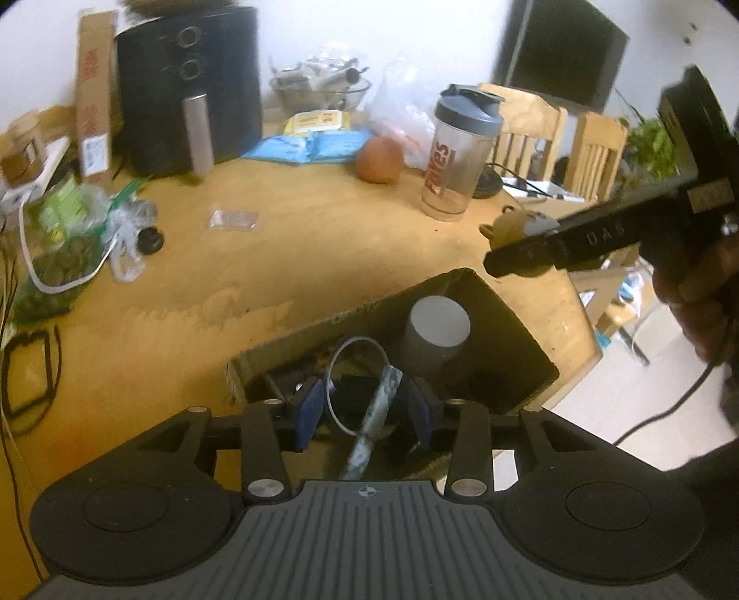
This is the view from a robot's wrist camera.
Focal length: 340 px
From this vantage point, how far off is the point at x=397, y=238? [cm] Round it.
45 centimetres
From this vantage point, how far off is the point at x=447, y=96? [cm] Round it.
38 centimetres
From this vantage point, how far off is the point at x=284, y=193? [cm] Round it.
49 centimetres
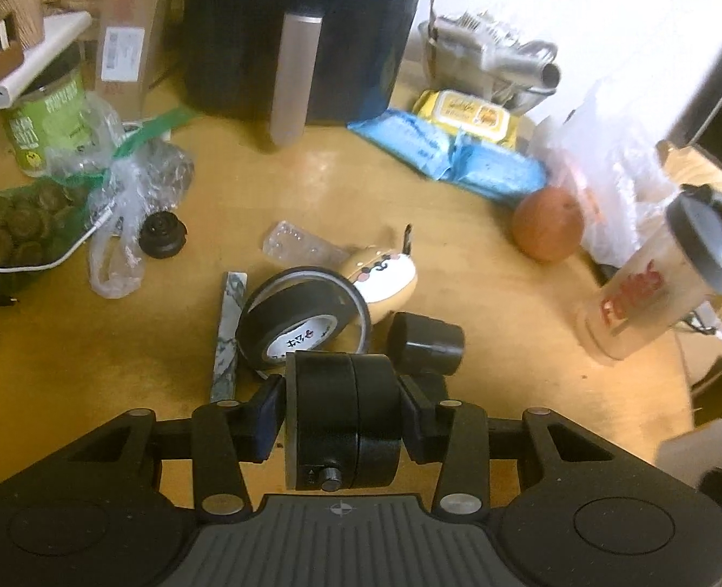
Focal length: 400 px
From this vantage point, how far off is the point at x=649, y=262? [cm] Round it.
27 centimetres
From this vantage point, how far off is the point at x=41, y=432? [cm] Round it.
20 centimetres
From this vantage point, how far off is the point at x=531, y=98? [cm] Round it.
49 centimetres
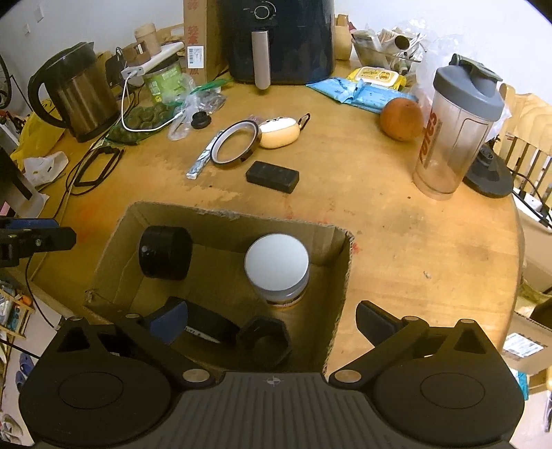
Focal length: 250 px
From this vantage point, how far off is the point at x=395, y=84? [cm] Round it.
44 centimetres
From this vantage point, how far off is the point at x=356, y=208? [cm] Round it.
32 centimetres
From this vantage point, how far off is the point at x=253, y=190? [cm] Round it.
35 centimetres
